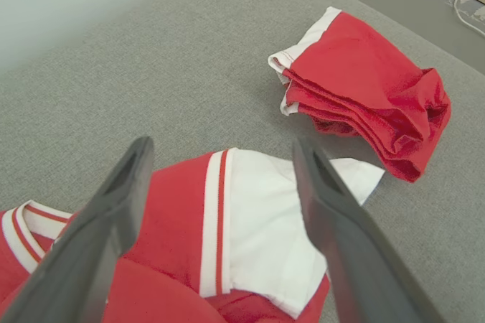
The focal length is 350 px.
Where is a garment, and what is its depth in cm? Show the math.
Position in the image: (359, 87)
Edges: (288, 48), (441, 133)
Span in the image = √((441 − 288)² + (133 − 48)²) = 175 px
Actual span ≈ 15.5 cm
Depth = focal length × actual span / span in the image = 350 × 15.5 / 175 = 31.0 cm
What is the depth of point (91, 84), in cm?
34.5
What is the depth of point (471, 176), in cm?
33.4
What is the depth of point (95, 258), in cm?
7.0
